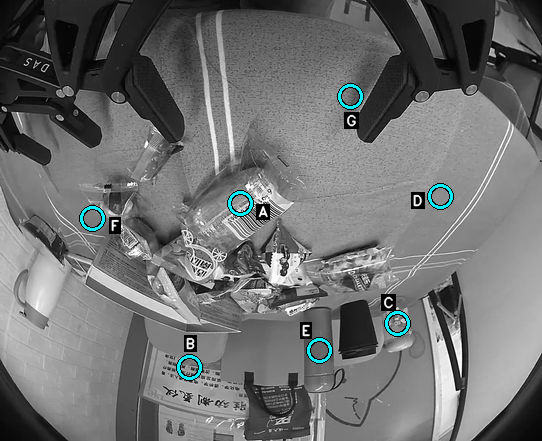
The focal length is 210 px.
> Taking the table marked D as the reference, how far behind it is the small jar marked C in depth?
Around 0.167 m.
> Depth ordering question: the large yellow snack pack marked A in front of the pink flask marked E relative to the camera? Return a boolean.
True
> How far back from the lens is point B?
Around 0.772 m.
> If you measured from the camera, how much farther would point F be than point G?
Around 0.108 m.
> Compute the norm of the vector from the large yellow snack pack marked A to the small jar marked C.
Around 0.453 m.
